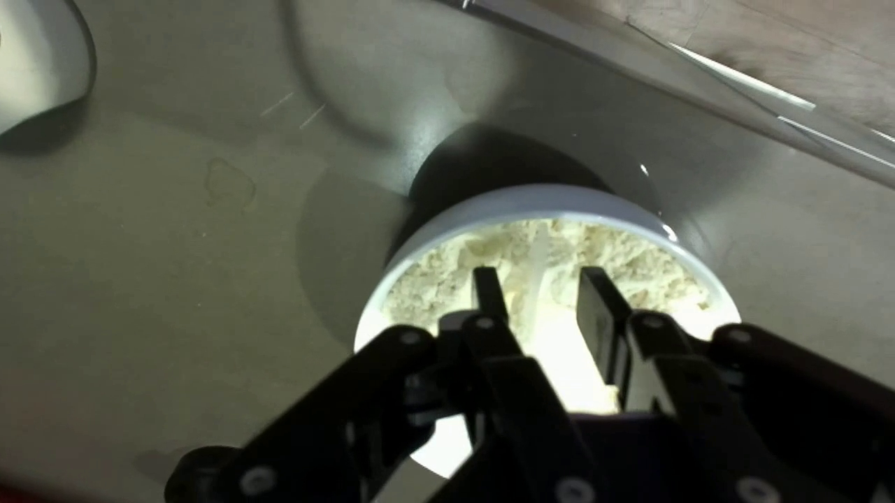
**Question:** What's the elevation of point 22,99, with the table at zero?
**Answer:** 0.039 metres

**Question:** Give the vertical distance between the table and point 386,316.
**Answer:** 0.065 metres

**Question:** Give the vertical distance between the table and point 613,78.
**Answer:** 0.000 metres

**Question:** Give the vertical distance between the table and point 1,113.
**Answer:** 0.047 metres

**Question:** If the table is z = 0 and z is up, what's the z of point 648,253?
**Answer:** 0.059 metres

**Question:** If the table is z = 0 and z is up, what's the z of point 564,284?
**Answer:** 0.064 metres

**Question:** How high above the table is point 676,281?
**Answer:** 0.061 metres

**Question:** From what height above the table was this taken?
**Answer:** 0.234 metres

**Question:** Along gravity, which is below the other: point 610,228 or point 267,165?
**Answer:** point 267,165

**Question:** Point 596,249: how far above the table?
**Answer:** 0.060 metres

